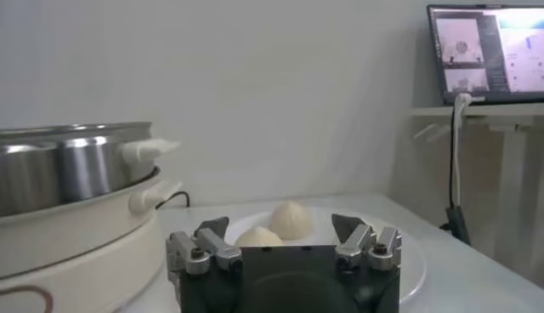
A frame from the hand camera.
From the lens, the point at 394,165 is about 783 millimeters away.
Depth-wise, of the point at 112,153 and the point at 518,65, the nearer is the point at 112,153.
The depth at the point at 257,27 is 672 millimeters.
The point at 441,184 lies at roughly 807 millimeters from the camera.
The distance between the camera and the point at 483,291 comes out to 340 millimeters.
